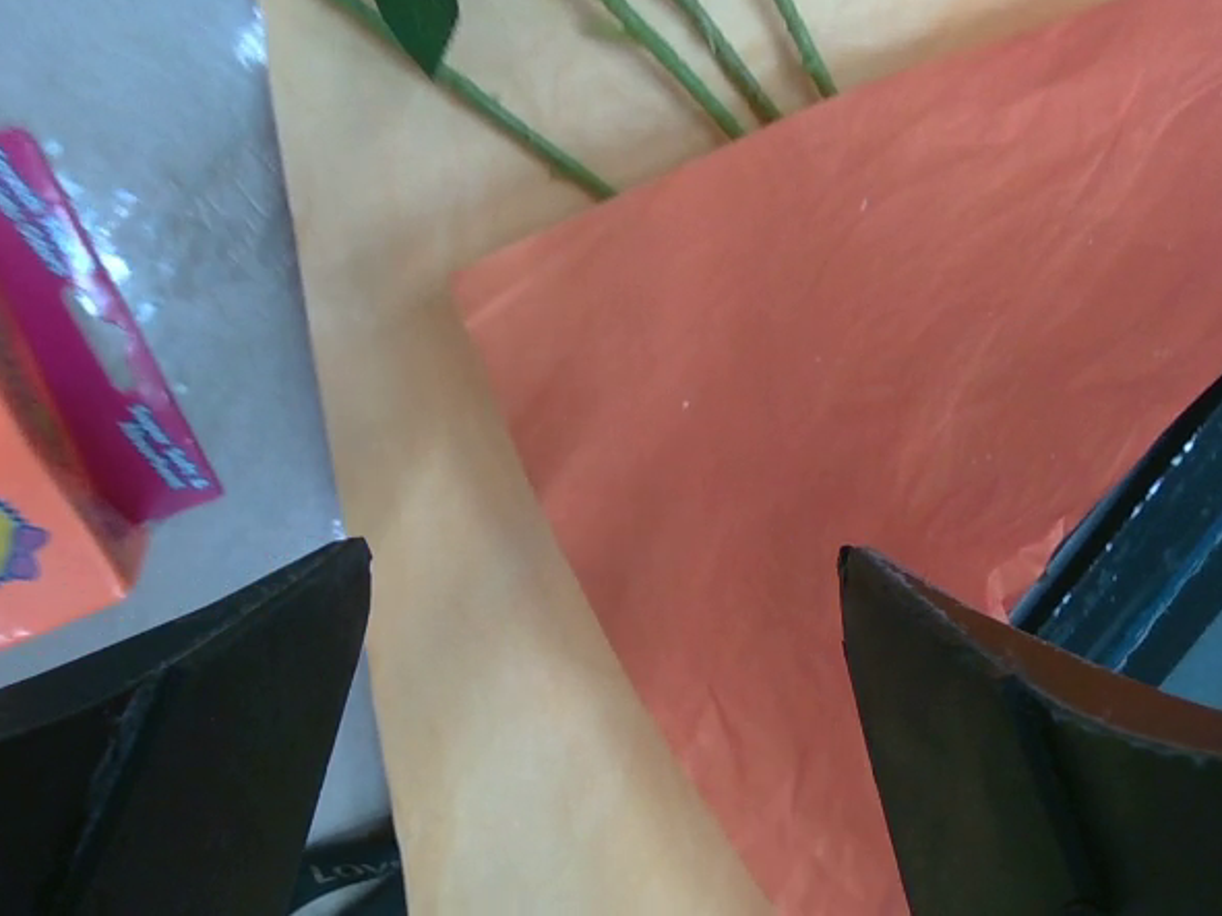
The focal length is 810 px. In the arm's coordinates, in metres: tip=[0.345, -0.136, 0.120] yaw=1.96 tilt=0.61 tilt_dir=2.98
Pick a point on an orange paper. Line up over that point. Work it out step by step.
Orange paper: at (902, 325)
Going straight down, the gripper lands at: (501, 410)
Offset right in the picture ~ 0.138 m
Offset up in the picture ~ 0.016 m
Picture right, in the arm's axes = (cos(yaw), sin(yaw)) = (cos(1.96), sin(1.96)) = (-0.379, 0.925)
Picture up, in the arm's axes = (-sin(yaw), cos(yaw)) = (-0.925, -0.379)
Move = offset right * picture right + offset up * picture up = 0.138 * (-0.379, 0.925) + 0.016 * (-0.925, -0.379) = (-0.067, 0.122) m
Target = tip + move = (0.345, -0.136) + (-0.067, 0.122) = (0.278, -0.014) m
Distance to move = sqrt((-0.067)**2 + 0.122**2) = 0.139 m
Lined up to begin with (within 0.02 m)? 0.139 >= 0.02, so no
